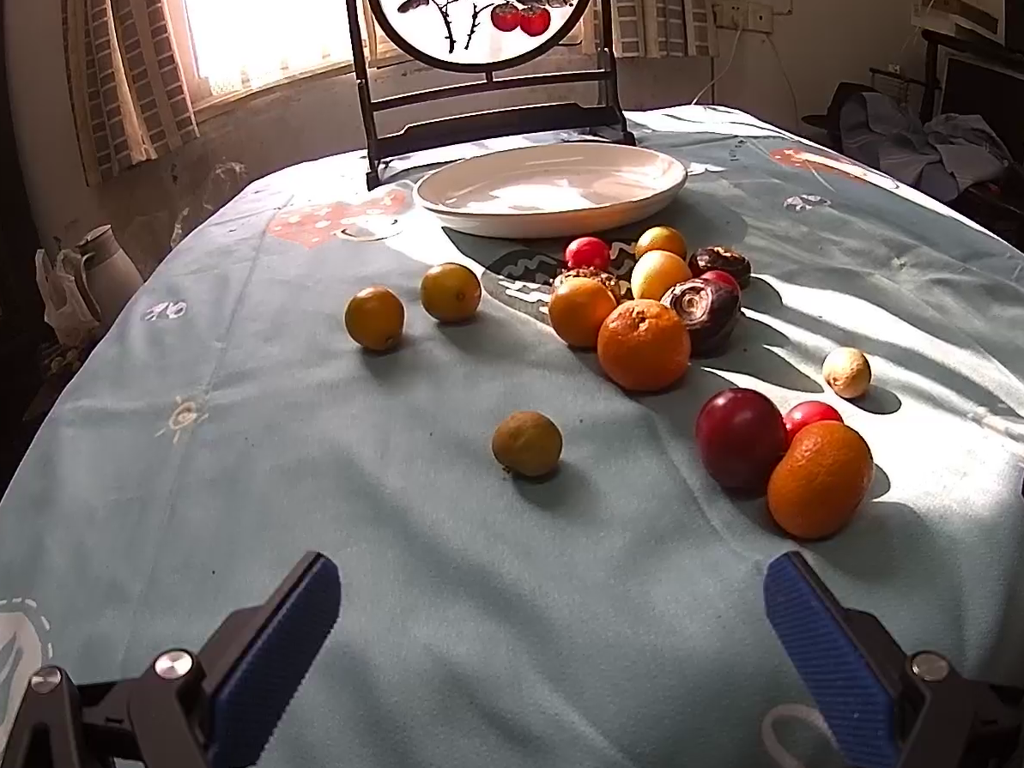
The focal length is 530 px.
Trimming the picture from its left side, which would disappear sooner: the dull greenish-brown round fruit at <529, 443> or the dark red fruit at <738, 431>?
the dull greenish-brown round fruit
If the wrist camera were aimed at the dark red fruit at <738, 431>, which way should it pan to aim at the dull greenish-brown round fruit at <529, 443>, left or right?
left
